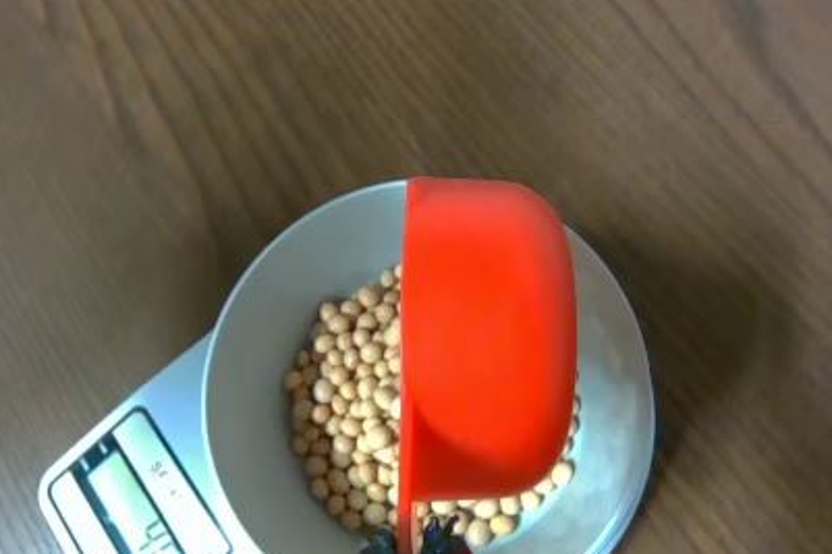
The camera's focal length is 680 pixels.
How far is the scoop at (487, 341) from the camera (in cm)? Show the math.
True size ≈ 4.8 cm
Opposite edges: (485, 496), (491, 181)
Size in the image = √((491 − 485)² + (496 − 181)²) = 315 px
Depth = focal length × true size / size in the image = 680 × 4.8 / 315 = 10.4 cm
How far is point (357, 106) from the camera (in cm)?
29.3
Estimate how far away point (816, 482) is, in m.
0.23
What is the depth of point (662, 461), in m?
0.24
